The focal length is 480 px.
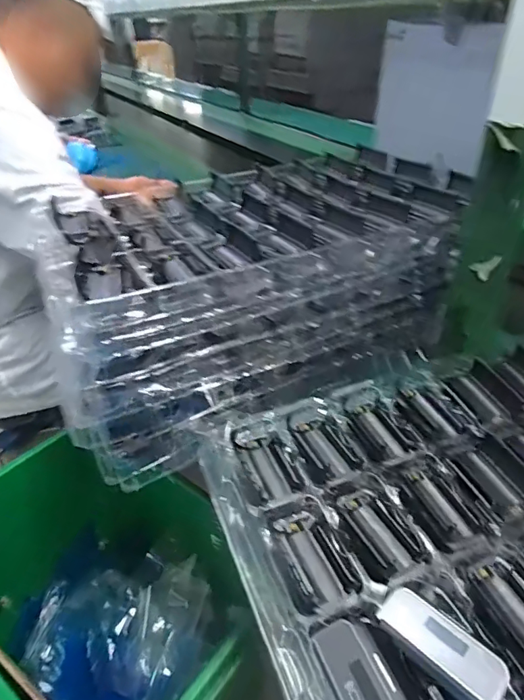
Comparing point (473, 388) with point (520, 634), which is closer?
point (520, 634)

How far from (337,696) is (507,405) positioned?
325mm

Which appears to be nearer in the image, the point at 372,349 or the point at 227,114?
the point at 372,349

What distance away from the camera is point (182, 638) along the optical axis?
2.372ft

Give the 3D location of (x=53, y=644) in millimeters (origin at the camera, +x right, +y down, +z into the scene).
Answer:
(-354, 501, 810)

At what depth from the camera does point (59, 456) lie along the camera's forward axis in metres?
0.811

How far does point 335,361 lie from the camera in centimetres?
57.1

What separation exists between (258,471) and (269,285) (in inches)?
6.90

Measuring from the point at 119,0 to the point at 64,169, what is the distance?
3.528 ft

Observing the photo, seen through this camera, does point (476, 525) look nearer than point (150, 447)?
Yes

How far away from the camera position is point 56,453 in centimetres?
80.4

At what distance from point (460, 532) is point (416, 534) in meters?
0.034

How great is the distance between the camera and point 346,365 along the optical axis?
0.580 m

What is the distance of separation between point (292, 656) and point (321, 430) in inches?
8.00

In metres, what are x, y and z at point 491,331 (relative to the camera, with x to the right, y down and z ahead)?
(0.276, -0.022, 0.572)

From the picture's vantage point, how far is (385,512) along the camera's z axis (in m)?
0.399

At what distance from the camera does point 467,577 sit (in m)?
0.352

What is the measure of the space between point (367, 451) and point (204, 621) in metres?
0.475

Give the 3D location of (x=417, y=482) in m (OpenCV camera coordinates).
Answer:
(0.137, 0.116, 0.420)

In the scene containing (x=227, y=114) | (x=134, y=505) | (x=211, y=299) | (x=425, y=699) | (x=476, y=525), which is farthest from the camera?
(x=227, y=114)

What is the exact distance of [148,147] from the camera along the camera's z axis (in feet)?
6.920

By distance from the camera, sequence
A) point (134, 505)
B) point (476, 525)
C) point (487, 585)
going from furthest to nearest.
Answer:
point (134, 505), point (476, 525), point (487, 585)

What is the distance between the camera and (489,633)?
1.059 feet
